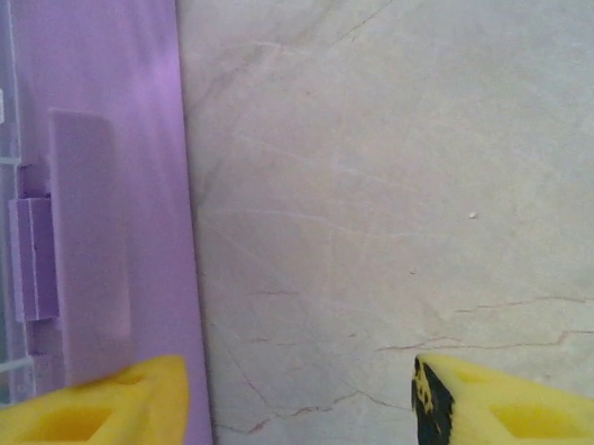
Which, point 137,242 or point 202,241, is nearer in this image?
point 137,242

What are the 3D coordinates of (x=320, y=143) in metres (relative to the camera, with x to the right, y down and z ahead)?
(0.008, -0.026, 0.144)

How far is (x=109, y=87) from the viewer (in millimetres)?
144

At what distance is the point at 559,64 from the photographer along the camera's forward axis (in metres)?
0.105

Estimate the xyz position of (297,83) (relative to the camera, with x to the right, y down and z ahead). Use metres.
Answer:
(0.000, -0.047, 0.148)

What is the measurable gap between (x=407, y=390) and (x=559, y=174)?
7.2 centimetres

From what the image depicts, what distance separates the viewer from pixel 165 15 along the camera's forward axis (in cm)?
17.2

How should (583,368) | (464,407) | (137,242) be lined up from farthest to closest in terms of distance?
(137,242), (583,368), (464,407)

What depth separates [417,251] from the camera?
127 millimetres

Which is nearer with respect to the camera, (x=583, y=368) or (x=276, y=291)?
(x=583, y=368)

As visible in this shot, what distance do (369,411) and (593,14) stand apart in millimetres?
122

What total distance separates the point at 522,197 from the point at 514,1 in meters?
0.050

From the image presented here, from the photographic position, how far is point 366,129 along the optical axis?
0.135 m

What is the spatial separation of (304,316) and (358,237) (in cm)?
3.4

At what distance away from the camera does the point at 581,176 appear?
10.4cm

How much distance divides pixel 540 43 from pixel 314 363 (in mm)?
113

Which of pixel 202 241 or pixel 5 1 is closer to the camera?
pixel 5 1

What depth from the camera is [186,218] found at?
0.172 m

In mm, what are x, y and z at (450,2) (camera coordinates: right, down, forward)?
(42, -60, 119)

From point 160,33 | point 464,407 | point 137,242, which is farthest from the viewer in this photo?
point 160,33

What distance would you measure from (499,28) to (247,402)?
147mm

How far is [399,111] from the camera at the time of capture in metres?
0.129

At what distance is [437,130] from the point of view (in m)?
0.123
